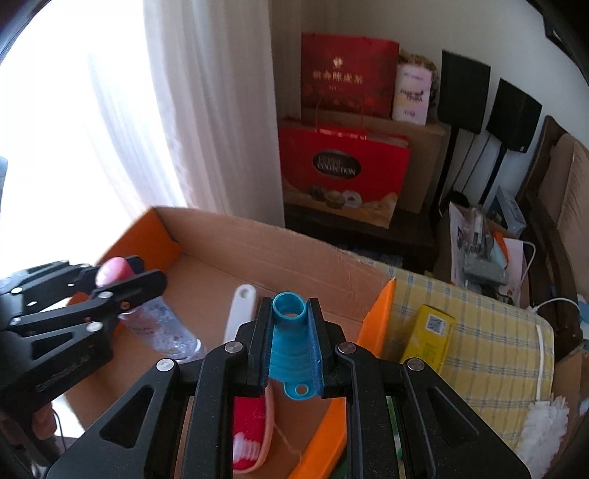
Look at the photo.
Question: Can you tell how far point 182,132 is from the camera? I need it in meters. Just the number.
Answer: 0.226

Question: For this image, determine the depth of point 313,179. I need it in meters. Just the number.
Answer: 0.561

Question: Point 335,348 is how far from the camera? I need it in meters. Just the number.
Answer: 0.080

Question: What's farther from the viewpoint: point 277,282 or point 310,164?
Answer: point 310,164

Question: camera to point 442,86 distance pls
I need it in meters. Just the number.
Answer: 0.396

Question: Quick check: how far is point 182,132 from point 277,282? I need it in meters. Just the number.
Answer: 0.213

